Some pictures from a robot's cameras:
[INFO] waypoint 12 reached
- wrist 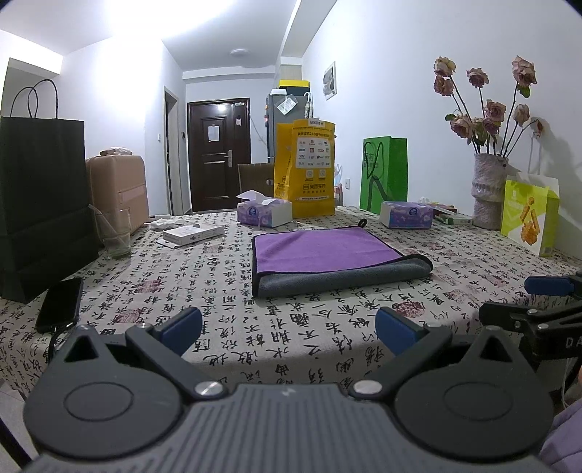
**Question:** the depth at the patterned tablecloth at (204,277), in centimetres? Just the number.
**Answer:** 43

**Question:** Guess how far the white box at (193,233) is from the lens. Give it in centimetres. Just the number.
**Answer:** 61

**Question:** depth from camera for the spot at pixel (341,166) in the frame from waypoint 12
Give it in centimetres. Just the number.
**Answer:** 235

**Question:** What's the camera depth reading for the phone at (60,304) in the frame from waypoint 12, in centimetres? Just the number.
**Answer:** 29

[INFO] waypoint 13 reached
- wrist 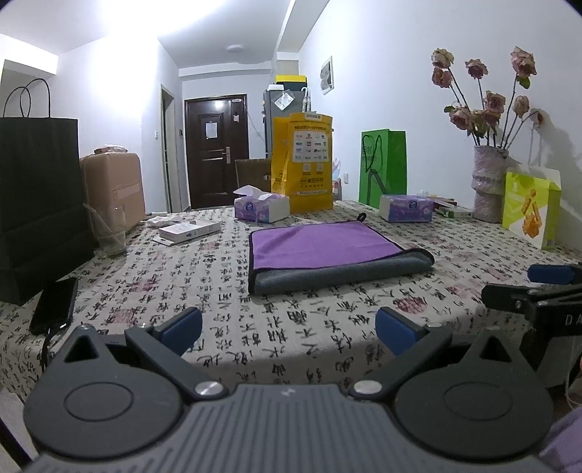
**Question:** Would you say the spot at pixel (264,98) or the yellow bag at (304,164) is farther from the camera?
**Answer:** spot at pixel (264,98)

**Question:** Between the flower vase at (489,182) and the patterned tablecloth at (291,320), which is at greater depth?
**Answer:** flower vase

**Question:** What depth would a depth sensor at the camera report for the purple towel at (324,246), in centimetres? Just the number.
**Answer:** 52

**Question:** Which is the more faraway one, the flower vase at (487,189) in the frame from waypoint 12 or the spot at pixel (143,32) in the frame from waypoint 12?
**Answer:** spot at pixel (143,32) in the frame from waypoint 12

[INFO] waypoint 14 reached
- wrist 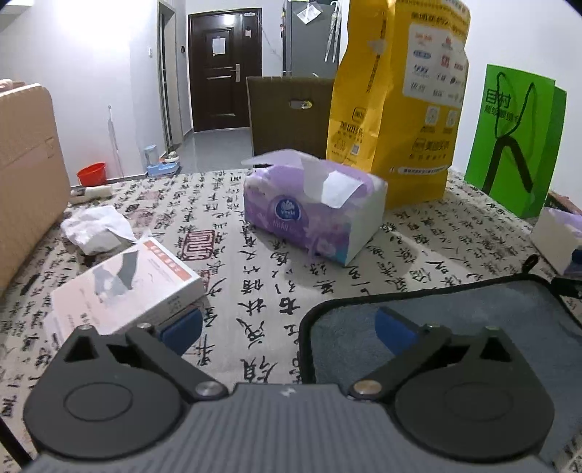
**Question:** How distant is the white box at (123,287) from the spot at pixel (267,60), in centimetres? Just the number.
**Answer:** 434

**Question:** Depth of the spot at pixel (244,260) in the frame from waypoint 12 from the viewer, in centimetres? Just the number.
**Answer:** 50

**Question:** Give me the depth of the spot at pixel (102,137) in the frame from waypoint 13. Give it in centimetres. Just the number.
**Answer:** 208

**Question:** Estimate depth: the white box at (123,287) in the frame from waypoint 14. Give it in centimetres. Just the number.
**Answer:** 19

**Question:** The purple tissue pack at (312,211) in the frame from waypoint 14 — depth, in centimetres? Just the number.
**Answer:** 24

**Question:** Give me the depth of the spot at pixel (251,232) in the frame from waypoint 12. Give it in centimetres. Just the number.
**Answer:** 70

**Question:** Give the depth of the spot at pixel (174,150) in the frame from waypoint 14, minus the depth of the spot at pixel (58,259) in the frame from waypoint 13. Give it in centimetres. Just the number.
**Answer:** 279

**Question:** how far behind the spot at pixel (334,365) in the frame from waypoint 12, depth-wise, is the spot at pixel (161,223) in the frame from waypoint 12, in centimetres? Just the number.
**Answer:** 49

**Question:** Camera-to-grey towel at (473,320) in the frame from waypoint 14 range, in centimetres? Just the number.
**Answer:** 18

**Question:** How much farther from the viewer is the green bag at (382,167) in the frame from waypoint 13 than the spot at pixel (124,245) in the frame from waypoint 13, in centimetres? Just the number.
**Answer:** 29

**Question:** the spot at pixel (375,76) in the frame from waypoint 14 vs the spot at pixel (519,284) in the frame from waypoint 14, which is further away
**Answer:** spot at pixel (375,76) in the frame from waypoint 14

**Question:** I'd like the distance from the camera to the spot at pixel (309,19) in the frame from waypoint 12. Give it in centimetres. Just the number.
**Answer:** 221

